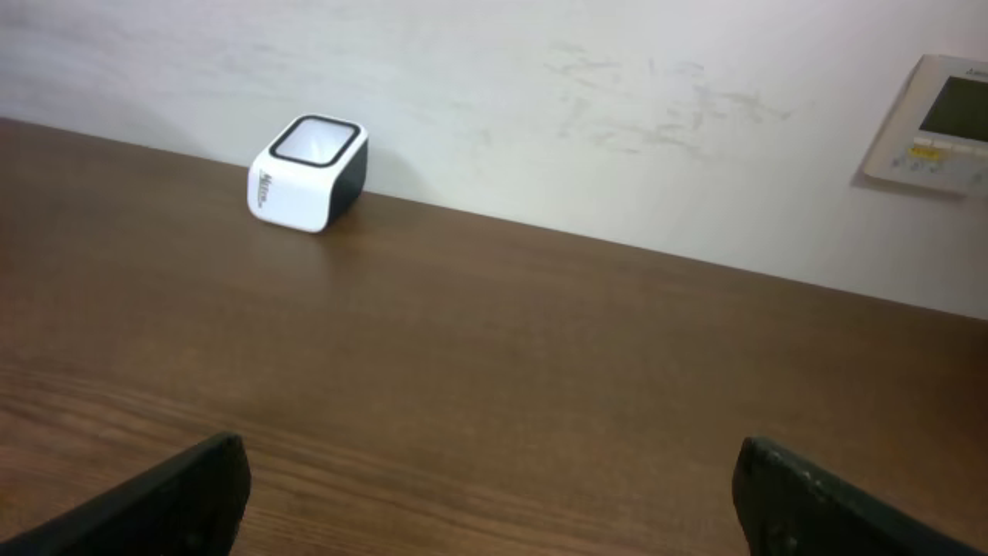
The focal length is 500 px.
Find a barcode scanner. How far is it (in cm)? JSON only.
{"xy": [309, 175], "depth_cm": 49.5}
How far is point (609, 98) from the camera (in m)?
0.544
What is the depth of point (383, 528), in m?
0.255
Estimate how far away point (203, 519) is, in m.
0.081
